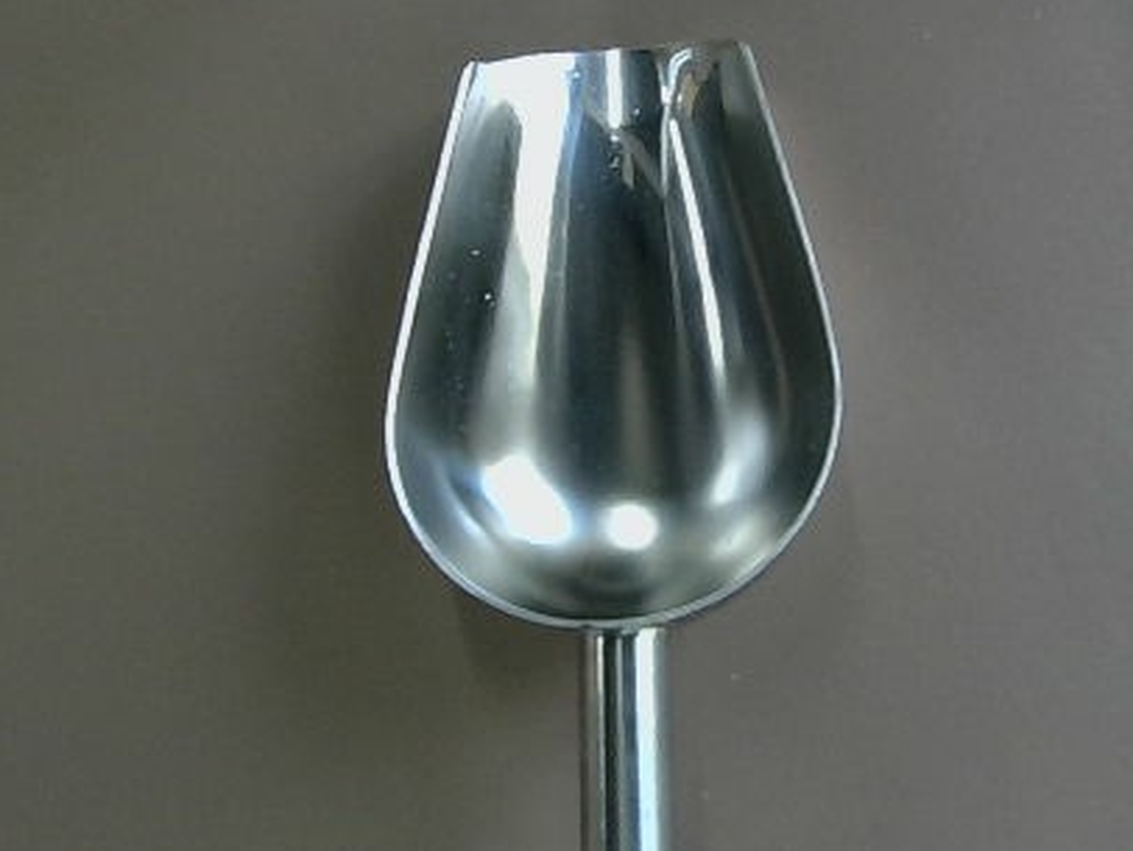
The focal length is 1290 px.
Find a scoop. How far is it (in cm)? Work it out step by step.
Location: (615, 386)
Endpoints: (389, 460), (778, 546)
Apparent span = sqrt((778 - 389)**2 + (546 - 460)**2) = 398 px
Real span ~ 8.6 cm
Distance = focal length * real span / apparent span = 1290 * 8.6 / 398 = 27.9 cm
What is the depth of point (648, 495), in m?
0.287
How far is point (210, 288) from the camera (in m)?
0.332
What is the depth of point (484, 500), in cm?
28.2
